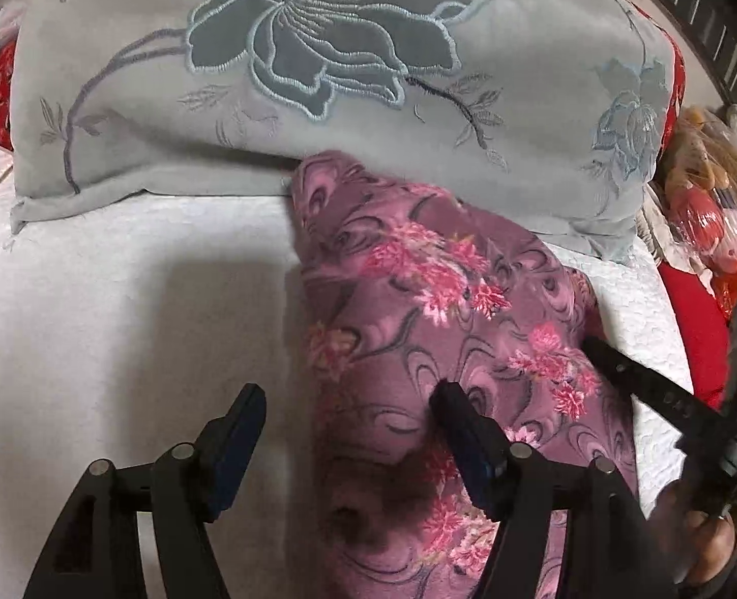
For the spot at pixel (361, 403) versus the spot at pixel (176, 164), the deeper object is the spot at pixel (176, 164).
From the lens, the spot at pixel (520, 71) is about 0.136 meters away.
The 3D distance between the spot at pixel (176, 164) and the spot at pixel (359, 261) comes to 0.139 meters.
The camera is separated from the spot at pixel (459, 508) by 0.089 meters.
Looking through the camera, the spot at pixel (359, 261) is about 0.126 meters away.
